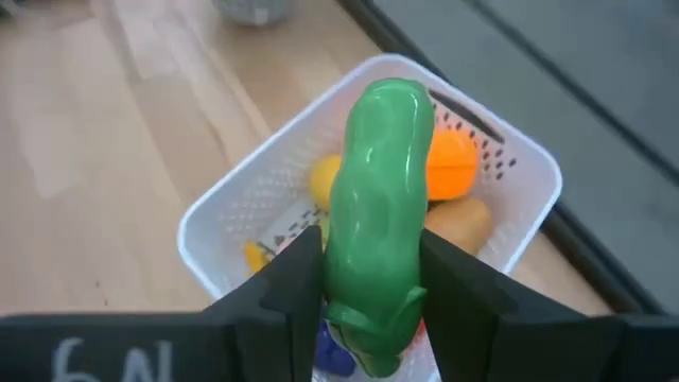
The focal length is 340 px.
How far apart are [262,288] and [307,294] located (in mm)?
10

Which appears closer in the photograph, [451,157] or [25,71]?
[451,157]

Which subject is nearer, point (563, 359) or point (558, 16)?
point (563, 359)

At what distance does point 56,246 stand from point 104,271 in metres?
0.04

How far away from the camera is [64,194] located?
0.913 ft

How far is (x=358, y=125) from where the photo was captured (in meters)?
0.10

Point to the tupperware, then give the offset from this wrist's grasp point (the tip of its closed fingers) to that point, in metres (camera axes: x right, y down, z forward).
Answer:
[521,202], offset (0.114, -0.009, 0.124)

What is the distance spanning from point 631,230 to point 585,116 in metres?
0.42

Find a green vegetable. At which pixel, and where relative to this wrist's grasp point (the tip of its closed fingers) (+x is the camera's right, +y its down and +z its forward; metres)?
(378, 212), offset (0.000, -0.012, -0.018)

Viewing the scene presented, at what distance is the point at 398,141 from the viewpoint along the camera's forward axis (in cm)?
9.7

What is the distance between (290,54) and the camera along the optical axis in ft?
1.17

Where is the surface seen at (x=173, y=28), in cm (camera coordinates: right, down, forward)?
(-17.5, -17.0, 36.3)

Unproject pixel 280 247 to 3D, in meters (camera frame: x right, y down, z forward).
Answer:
(-0.044, 0.046, 0.264)

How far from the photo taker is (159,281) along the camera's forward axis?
0.835 feet

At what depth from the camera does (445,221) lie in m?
0.25

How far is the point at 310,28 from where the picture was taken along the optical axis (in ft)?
1.22

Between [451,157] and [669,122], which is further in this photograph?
[669,122]

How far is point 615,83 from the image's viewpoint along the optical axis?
1.29 metres

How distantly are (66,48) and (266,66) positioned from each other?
203 mm
